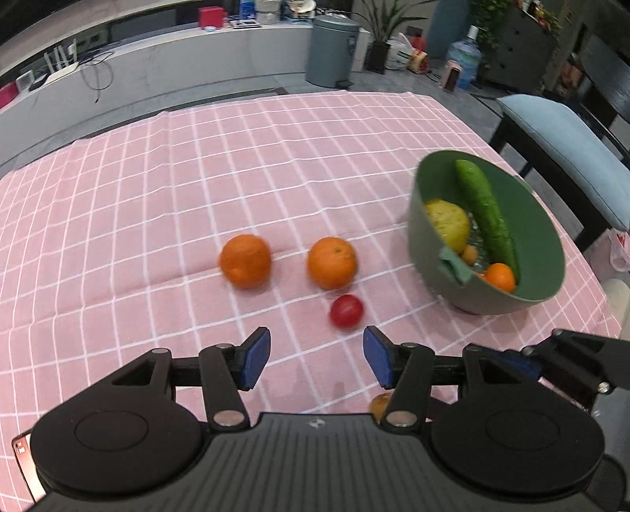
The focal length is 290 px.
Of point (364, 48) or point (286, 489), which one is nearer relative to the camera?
point (286, 489)

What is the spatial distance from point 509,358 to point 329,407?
0.461ft

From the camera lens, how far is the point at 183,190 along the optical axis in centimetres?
31.9

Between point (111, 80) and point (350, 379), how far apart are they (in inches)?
65.78

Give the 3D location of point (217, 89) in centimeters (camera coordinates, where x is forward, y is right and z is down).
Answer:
(129.9, -52.5, -91.7)

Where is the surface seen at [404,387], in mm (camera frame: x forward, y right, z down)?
(72, 24, 34)

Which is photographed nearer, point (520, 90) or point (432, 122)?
point (432, 122)

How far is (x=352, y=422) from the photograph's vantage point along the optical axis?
0.190ft

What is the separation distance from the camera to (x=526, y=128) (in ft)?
1.714

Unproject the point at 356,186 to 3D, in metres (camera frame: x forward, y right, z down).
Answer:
(0.358, 0.050, -0.096)

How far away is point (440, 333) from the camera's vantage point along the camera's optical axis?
262mm

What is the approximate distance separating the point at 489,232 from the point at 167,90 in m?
1.641

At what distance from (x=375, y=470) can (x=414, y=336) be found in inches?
9.03

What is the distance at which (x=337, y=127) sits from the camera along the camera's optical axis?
43.3 centimetres

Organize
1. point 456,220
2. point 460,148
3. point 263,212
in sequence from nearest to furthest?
1. point 456,220
2. point 263,212
3. point 460,148

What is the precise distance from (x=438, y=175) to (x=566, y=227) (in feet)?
4.560

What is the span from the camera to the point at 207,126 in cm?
39.9

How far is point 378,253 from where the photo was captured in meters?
0.302

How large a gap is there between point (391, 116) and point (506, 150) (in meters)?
1.405

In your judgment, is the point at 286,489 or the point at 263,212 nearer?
the point at 286,489

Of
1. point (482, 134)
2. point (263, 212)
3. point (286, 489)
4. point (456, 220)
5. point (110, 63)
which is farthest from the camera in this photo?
point (482, 134)

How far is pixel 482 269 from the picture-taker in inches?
12.38

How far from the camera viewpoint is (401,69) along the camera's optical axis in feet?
6.128
